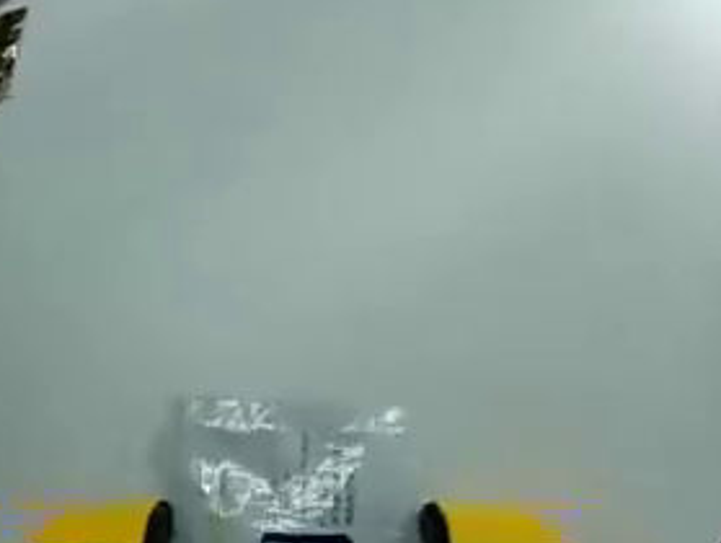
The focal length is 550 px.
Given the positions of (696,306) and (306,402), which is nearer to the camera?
(306,402)

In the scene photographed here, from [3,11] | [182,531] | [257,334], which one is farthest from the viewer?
[3,11]

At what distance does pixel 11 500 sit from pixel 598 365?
16.8cm

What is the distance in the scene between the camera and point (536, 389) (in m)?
0.144

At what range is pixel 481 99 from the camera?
18.7cm

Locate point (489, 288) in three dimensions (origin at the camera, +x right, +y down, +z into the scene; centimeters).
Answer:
(3.7, 0.5, 15.5)

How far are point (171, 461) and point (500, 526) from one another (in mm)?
81

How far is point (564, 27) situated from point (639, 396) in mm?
160

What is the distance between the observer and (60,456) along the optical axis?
12.2 cm

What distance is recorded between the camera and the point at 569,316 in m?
0.154

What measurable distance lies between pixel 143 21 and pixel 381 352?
16.0 centimetres

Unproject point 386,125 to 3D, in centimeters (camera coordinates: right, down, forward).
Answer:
(0.9, -4.8, 17.7)

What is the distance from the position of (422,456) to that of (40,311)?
4.47 inches

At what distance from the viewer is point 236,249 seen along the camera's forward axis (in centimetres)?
15.3

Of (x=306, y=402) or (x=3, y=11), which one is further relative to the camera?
(x=3, y=11)

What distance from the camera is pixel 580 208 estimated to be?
0.563ft

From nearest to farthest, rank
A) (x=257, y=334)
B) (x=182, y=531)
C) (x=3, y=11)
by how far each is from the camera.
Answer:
(x=182, y=531), (x=257, y=334), (x=3, y=11)

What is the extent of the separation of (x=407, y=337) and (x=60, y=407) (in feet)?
0.315

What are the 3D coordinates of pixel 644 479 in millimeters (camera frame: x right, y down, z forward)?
(84, 59, 135)

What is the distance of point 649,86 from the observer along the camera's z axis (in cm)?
20.5

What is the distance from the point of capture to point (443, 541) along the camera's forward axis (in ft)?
0.289

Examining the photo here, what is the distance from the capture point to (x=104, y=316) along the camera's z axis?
0.458ft

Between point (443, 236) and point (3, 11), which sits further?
point (3, 11)
